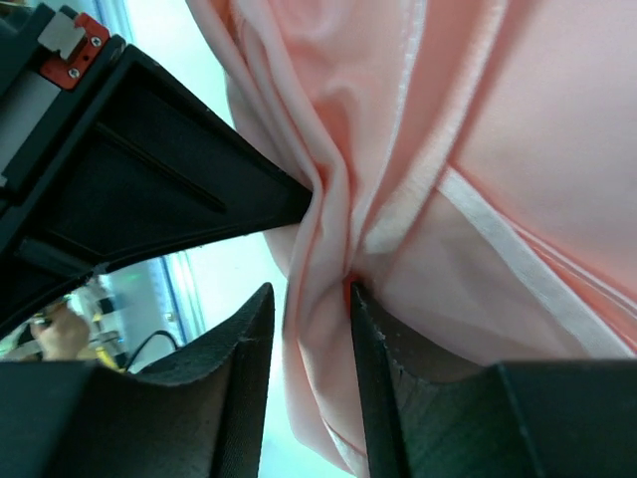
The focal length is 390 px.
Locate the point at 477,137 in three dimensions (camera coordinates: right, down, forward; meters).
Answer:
(0.041, -0.026, 0.098)

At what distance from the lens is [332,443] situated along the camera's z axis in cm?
16.4

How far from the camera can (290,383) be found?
159 millimetres

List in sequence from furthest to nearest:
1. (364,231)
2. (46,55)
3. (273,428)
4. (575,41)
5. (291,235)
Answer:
(273,428) > (291,235) > (364,231) > (46,55) > (575,41)

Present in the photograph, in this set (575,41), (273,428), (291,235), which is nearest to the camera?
(575,41)

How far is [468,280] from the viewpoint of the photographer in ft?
0.362

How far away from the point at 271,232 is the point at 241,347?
10.0 centimetres

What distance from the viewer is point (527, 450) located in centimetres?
3.2

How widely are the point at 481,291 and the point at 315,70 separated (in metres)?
0.089

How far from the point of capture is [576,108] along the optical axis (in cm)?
7.9

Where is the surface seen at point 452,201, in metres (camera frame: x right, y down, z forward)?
(0.038, -0.011, 0.108)

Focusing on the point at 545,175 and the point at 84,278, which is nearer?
the point at 545,175

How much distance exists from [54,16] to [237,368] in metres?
0.094

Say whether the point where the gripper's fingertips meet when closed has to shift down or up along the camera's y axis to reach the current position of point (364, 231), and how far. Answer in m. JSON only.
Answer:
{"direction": "up", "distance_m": 0.024}

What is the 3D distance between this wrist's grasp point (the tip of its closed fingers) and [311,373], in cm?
3.1

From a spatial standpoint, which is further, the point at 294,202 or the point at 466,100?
the point at 294,202

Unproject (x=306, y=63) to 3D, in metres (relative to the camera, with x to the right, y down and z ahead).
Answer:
(-0.004, -0.061, 0.133)

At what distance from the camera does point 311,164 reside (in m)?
0.139

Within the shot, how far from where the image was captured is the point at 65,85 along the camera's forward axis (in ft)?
0.327

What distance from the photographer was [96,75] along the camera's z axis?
10.2 cm

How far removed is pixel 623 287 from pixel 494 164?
1.50 inches

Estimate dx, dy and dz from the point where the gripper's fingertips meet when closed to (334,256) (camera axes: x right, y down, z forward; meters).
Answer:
(0.008, -0.015, -0.009)

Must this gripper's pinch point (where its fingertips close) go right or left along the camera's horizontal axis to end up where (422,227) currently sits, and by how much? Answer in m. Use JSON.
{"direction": "right", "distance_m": 0.034}

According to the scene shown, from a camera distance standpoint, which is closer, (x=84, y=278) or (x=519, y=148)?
(x=519, y=148)

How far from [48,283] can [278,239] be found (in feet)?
0.301

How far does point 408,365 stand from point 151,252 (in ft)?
0.284

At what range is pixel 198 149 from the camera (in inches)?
5.05
